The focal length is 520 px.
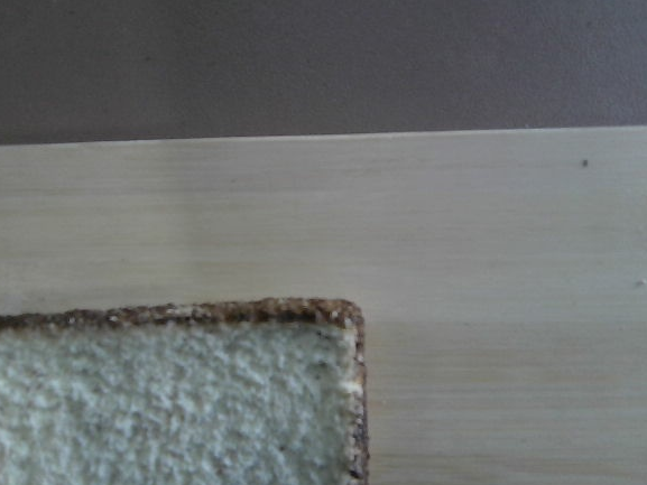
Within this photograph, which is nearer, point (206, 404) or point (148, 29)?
point (206, 404)

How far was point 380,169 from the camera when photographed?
15.1cm

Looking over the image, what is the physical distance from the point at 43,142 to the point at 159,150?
0.046m

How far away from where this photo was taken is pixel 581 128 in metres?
0.151

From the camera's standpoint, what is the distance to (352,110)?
0.165 m

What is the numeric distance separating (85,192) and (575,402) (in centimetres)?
15.6

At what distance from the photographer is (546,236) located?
5.89 inches

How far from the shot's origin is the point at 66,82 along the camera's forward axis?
0.167m

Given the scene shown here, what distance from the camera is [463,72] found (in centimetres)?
16.4

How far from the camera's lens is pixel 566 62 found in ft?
0.535

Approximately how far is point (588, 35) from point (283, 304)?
0.411ft

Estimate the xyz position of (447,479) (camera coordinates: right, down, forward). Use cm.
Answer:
(3.6, 6.9, 15.1)

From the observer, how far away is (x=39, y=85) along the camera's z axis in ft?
0.547

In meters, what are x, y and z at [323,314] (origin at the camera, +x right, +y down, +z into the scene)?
(0.000, 0.020, 0.142)

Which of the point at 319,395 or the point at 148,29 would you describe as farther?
the point at 148,29

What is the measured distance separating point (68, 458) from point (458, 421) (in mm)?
110

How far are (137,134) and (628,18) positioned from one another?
0.158 m

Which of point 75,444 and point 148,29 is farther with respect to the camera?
point 148,29

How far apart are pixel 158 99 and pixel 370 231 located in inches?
3.18

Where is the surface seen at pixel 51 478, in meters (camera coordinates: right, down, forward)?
(-0.075, 0.065, 0.140)

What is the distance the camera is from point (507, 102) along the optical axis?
0.164 metres
